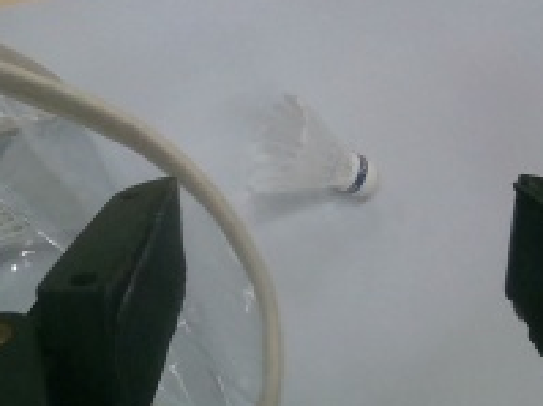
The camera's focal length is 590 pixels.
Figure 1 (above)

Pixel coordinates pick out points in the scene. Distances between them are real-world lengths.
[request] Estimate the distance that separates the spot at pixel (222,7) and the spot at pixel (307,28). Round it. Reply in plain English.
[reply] Straight line: 6cm.
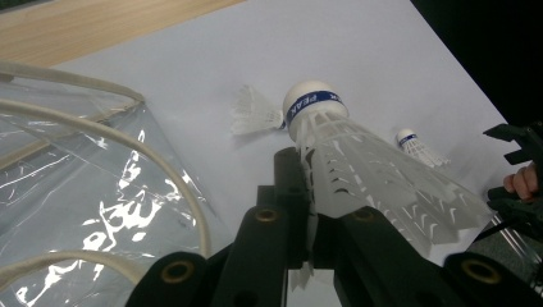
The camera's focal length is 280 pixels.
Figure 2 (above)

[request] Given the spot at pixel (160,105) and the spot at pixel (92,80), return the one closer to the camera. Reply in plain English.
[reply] The spot at pixel (92,80) is closer.
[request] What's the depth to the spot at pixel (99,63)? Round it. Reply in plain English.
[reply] About 34cm from the camera.
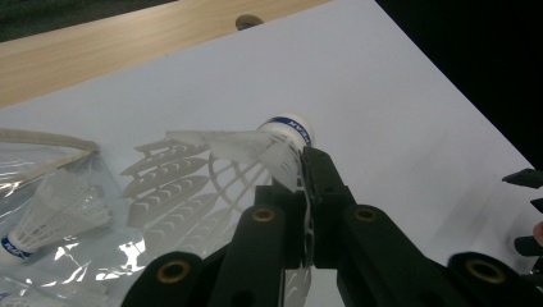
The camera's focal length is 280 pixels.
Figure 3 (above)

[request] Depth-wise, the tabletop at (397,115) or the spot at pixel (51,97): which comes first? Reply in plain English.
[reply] That would be the spot at pixel (51,97).
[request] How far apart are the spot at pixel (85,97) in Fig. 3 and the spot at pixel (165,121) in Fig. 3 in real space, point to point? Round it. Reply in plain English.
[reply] It's about 9cm.
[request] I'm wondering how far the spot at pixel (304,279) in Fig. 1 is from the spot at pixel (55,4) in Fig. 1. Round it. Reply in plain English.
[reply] I'd say 24cm.
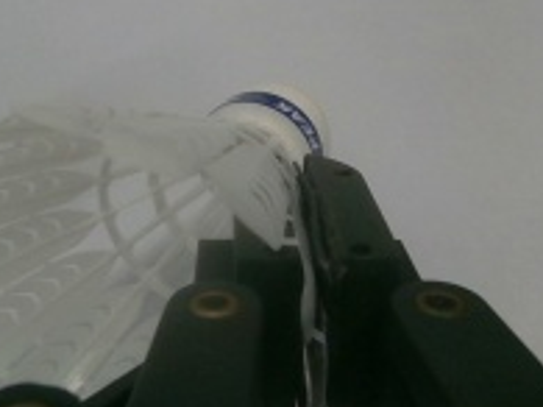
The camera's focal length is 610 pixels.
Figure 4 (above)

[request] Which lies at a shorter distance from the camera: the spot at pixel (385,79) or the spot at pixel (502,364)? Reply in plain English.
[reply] The spot at pixel (502,364) is closest.
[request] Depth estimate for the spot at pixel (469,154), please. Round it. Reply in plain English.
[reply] It's roughly 23cm from the lens.
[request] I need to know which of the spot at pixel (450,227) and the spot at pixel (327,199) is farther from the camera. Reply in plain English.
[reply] My answer is the spot at pixel (450,227).
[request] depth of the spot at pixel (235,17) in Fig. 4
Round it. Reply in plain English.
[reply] It's 21cm away.
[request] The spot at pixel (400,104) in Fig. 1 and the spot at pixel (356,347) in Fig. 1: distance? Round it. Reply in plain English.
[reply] Just about 18cm.
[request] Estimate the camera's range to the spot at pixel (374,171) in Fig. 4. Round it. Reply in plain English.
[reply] Somewhere near 21cm.
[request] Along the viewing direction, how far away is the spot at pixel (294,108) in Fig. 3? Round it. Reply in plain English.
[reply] The spot at pixel (294,108) in Fig. 3 sits about 37cm away.
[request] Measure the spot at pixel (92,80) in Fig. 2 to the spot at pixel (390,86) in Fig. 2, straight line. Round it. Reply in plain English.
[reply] Estimated: 42cm.
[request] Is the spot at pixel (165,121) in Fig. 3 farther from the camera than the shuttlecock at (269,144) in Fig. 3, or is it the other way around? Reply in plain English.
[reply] It's the spot at pixel (165,121) in Fig. 3.
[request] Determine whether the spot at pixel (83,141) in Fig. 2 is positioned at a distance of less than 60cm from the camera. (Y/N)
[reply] Y.
